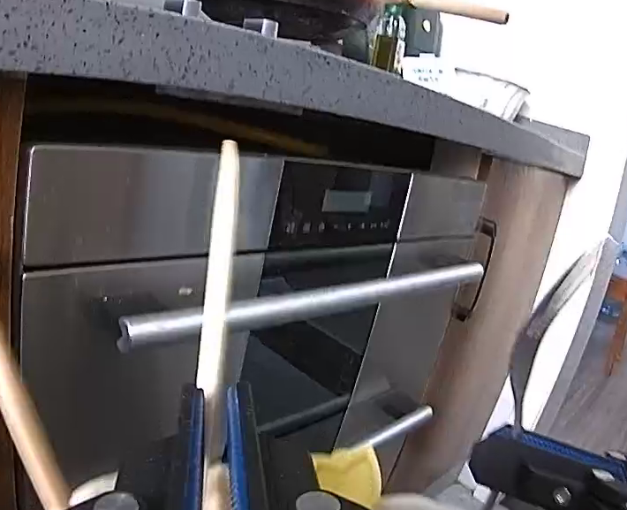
The camera is separated from pixel <392, 270> by 59 centimetres.
From the viewpoint of this photo, pixel <551, 385> is 108 centimetres away.
Out of pixel <298, 100> and pixel <610, 501>, the one further from the camera is pixel <298, 100>.
From where the picture was taken, pixel <26, 205> is about 28 centimetres away.
